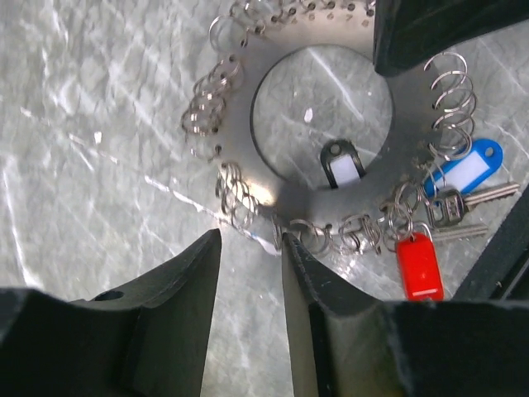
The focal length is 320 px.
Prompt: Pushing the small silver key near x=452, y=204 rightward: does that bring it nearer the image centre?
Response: no

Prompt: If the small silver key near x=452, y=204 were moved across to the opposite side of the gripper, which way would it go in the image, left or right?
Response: left

